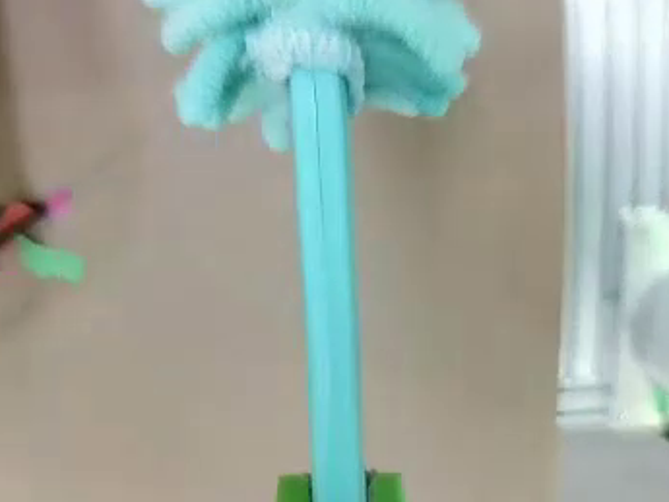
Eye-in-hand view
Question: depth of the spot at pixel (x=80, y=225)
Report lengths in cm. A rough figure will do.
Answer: 52

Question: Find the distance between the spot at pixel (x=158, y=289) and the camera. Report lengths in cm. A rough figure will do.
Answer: 54

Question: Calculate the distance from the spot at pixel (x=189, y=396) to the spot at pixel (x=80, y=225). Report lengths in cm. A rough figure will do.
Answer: 17

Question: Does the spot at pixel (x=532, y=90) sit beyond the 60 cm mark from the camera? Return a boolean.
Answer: false

